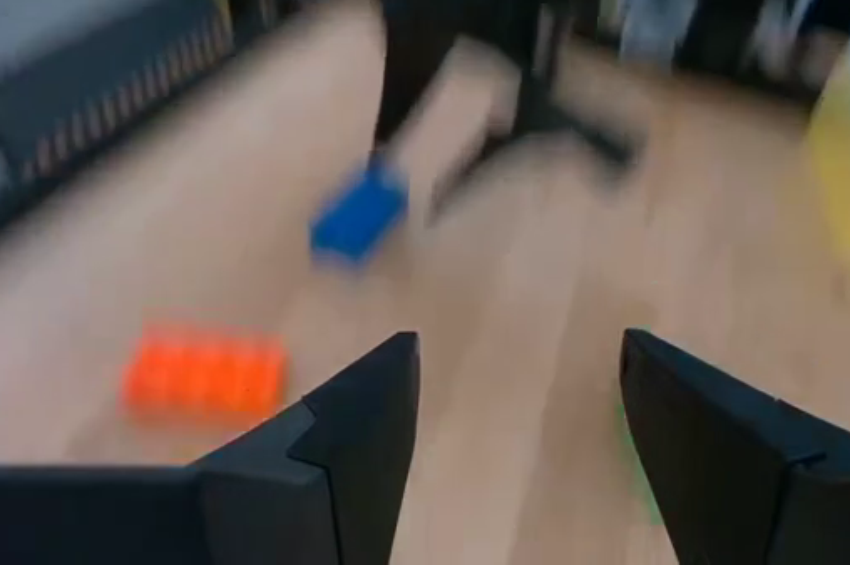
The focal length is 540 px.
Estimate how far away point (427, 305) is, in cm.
29.5
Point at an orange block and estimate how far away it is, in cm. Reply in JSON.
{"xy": [201, 373], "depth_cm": 23.2}
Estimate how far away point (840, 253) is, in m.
0.37
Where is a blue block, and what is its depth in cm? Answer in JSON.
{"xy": [365, 211], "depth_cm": 31.1}
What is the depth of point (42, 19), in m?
1.93
